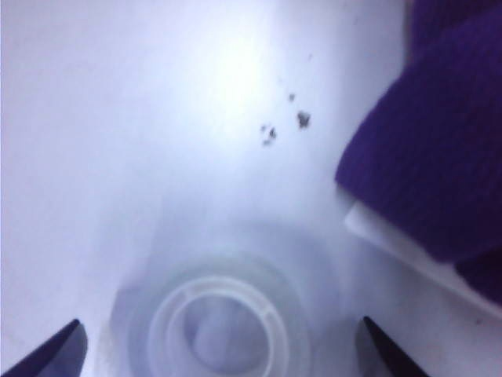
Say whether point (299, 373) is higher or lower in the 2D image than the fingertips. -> In the 2D image, point (299, 373) appears lower than the fingertips.
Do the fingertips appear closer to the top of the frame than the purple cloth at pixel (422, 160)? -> No.
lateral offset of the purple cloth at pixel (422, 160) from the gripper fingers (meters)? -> That's 0.04 m right.
